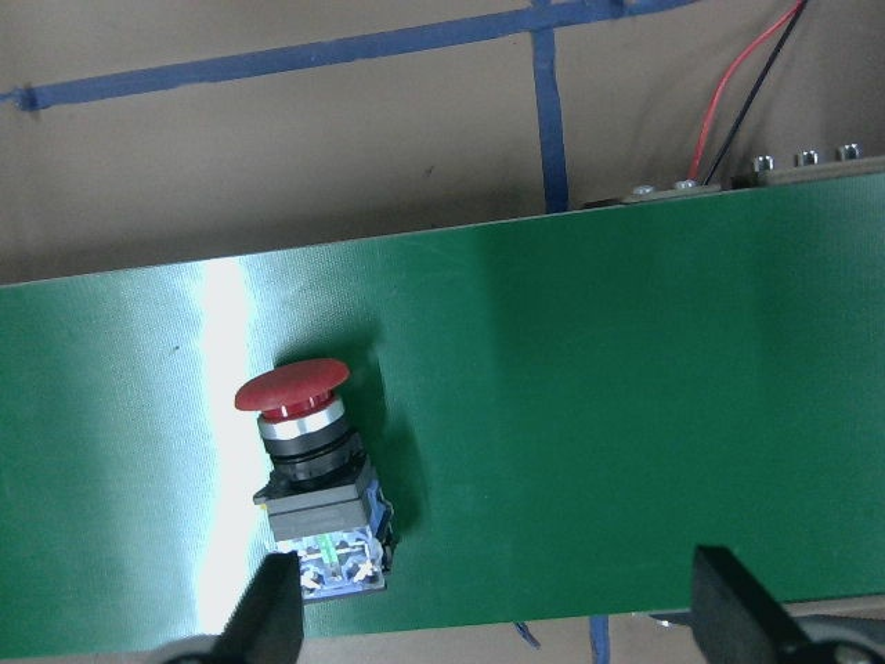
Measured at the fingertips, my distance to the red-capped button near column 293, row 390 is 3.5 inches.
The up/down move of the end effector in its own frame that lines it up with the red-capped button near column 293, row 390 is 1.3 inches up.
